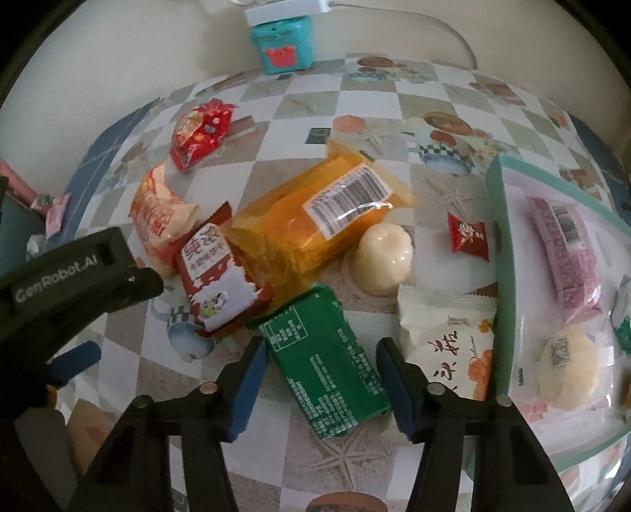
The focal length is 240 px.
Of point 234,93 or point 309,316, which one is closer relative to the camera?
point 309,316

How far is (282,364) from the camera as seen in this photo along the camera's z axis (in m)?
0.113

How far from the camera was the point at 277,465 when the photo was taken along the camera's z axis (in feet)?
0.380

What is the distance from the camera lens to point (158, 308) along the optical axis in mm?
161

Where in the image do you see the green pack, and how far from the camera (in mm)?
[327,362], 110 mm

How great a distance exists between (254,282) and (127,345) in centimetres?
14.3

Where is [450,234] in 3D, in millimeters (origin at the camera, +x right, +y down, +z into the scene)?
(80, -26, 131)

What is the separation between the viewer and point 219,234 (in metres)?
0.144

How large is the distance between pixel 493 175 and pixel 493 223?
0.123 feet

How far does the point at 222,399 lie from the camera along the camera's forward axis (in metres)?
0.071

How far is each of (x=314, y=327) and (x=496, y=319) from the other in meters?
0.112

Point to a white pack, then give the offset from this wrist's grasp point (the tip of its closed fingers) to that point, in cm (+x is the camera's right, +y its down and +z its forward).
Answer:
[450,339], offset (6.8, -0.4, -1.7)

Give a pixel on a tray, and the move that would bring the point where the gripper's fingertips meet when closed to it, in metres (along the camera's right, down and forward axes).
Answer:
(501, 252), offset (0.118, -0.053, -0.003)

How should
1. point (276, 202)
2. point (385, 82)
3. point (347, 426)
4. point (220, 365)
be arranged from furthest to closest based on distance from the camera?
1. point (385, 82)
2. point (220, 365)
3. point (276, 202)
4. point (347, 426)

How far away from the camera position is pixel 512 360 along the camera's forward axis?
0.090m

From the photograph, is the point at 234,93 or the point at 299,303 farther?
the point at 234,93

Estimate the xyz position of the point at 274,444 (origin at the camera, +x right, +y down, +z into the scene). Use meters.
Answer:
(-0.028, 0.102, 0.121)

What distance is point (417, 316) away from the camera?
0.396 feet

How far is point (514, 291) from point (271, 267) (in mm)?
136

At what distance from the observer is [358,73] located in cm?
23.2

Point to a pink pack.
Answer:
(568, 252)

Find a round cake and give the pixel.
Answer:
(566,366)
